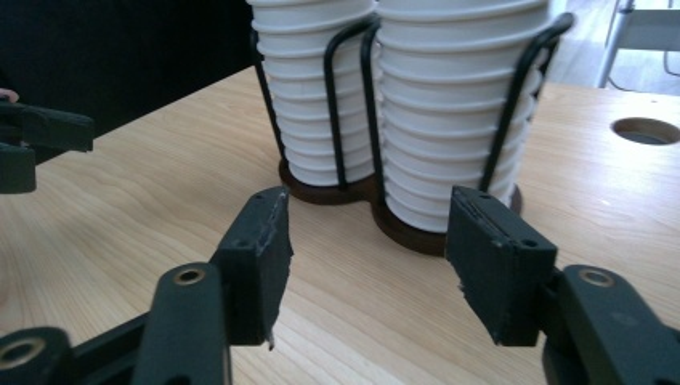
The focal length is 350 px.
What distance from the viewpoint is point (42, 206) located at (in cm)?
34.1

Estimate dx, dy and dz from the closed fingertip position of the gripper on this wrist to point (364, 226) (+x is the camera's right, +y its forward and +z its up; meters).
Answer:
(0.010, 0.146, -0.019)

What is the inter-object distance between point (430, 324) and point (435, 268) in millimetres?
40

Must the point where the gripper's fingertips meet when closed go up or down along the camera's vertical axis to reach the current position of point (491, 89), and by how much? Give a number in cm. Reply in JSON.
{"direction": "up", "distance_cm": 5.5}

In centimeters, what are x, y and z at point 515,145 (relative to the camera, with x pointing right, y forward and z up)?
(9.9, 19.5, 2.6)

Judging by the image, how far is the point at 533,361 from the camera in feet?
0.56

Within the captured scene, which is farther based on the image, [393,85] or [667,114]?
[667,114]

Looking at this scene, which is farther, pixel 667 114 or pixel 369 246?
pixel 667 114

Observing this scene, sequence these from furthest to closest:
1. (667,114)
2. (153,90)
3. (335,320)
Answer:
(153,90)
(667,114)
(335,320)

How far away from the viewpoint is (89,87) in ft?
3.39

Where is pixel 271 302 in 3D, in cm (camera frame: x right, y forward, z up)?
(-1.5, 7.8, -2.5)

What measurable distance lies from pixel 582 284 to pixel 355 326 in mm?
151

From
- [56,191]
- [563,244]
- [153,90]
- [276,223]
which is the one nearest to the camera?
[276,223]

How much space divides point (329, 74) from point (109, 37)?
1.12 m

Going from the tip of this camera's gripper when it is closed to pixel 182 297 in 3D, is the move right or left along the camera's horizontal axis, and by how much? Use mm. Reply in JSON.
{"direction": "left", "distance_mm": 37}

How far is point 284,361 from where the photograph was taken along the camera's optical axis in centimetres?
18.7

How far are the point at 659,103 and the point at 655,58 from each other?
1999 mm

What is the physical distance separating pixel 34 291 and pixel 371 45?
29.2 cm

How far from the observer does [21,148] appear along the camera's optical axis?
169 mm

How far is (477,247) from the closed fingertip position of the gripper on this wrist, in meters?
0.04

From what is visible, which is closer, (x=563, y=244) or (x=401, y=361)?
(x=401, y=361)

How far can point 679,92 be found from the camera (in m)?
1.50

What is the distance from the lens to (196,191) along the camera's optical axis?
32.4 centimetres

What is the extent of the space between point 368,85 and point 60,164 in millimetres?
397

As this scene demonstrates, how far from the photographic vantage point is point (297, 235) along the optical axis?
261mm

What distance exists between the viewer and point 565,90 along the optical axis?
1.250ft

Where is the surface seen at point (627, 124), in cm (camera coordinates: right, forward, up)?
(27.2, 32.6, 6.4)
